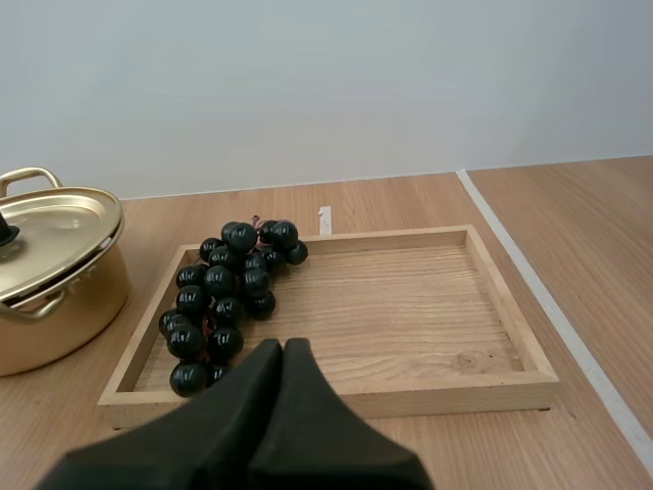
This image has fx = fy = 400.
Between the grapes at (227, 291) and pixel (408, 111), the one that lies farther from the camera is pixel (408, 111).
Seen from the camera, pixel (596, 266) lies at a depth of 31.8 cm.
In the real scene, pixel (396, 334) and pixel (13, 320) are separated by 23.9 cm, point to point.
